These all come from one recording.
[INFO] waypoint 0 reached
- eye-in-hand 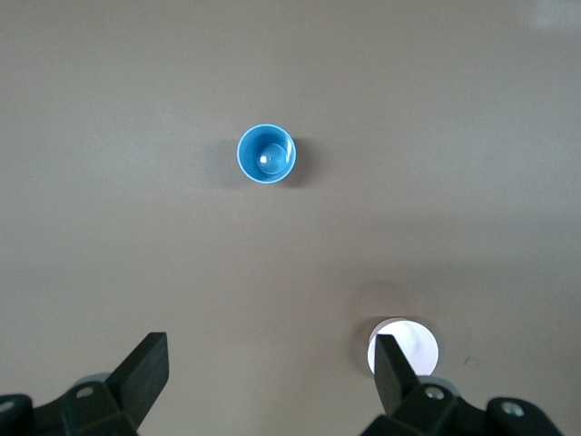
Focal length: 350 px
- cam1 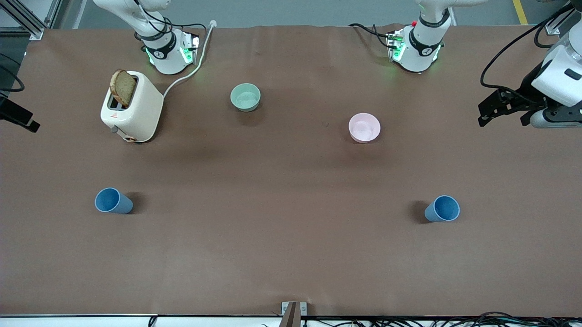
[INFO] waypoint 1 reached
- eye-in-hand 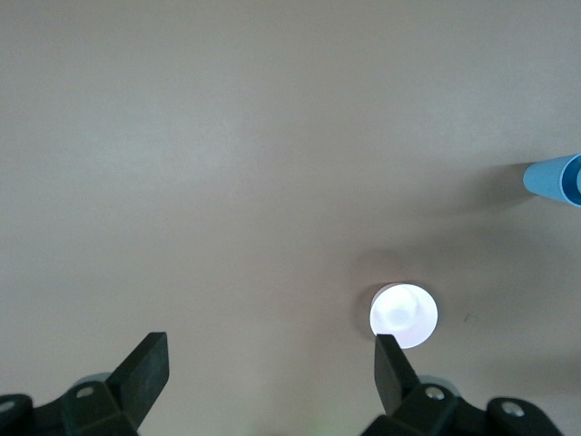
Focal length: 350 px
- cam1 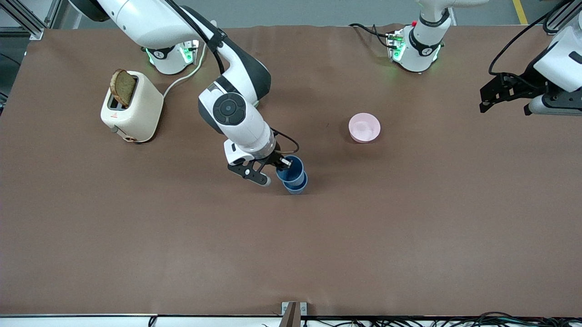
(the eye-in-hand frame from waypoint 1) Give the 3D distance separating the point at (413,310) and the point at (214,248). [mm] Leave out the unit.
383
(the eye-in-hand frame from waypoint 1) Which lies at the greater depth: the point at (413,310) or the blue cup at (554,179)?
point at (413,310)
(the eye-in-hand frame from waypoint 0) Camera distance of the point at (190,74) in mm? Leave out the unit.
577
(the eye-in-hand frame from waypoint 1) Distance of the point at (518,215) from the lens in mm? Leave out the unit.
620
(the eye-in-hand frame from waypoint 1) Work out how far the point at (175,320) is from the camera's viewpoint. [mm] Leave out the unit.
659
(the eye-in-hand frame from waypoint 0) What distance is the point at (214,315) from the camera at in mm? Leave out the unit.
624
